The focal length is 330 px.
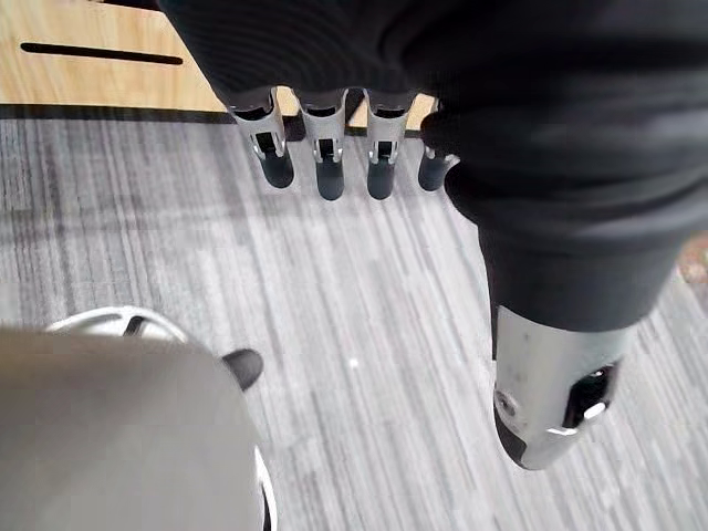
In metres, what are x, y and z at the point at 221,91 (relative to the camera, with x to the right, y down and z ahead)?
(-0.038, -0.049, 0.090)

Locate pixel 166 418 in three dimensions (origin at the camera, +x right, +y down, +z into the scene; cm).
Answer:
(-7.3, 5.2, 12.3)

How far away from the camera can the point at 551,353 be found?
65 millimetres

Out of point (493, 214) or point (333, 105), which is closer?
point (493, 214)

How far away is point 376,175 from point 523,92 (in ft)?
0.445

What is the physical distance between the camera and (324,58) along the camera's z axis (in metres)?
0.073

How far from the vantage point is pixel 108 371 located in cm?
10.9

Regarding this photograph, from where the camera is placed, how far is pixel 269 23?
0.216 ft

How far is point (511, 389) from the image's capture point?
0.071 m

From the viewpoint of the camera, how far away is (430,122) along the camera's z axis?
0.207 feet

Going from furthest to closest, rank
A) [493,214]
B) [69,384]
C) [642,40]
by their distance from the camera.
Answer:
[69,384]
[493,214]
[642,40]

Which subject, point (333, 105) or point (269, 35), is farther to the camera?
point (333, 105)

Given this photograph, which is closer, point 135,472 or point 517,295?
point 517,295

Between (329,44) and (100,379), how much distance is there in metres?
0.113

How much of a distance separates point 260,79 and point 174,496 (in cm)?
13.2

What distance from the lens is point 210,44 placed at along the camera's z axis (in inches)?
2.89

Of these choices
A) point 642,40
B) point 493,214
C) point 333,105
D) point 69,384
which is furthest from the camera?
point 333,105

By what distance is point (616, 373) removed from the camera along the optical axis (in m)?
0.063

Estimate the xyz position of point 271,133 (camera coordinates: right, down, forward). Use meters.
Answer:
(-0.036, -0.056, 0.131)

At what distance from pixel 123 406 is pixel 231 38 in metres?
0.107

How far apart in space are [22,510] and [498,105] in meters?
0.106

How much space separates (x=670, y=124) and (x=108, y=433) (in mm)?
133

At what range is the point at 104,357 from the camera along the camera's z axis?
0.113 m
